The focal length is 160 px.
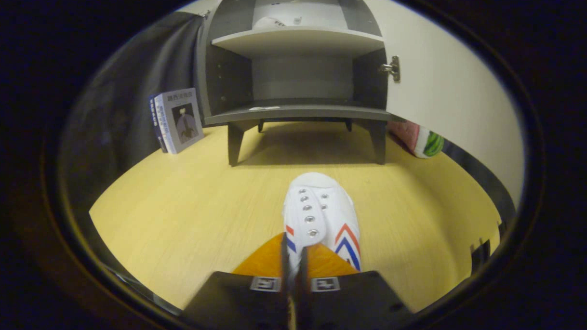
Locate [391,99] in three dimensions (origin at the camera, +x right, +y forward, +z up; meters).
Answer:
(0.175, 0.224, 0.140)

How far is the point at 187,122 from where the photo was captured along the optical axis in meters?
0.47

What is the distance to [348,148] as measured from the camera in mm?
384

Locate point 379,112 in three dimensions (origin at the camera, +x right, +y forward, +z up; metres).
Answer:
(0.156, 0.245, 0.113)

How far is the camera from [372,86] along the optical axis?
1.064ft

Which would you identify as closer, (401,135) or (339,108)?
(339,108)

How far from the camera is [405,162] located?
1.028 feet

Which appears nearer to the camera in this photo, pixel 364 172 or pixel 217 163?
pixel 364 172

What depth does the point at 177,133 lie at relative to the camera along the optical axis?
16.77 inches

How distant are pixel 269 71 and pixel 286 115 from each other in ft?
1.17

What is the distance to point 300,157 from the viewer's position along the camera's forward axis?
349 millimetres

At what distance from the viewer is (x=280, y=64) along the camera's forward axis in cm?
44.2

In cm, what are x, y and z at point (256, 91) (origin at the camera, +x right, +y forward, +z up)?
(-13.4, 50.4, 30.4)

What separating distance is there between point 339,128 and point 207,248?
0.53 meters

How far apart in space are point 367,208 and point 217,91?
369 millimetres

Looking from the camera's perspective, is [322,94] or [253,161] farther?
[322,94]

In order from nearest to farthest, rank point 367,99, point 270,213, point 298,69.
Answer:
point 270,213, point 367,99, point 298,69

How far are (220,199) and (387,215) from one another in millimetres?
260

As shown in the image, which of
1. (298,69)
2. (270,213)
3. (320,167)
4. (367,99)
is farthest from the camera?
(298,69)

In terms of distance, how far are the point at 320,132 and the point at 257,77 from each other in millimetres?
323

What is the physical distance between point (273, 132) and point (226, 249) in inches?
16.00

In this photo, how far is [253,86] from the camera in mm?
492

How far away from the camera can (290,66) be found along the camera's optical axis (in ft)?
1.47
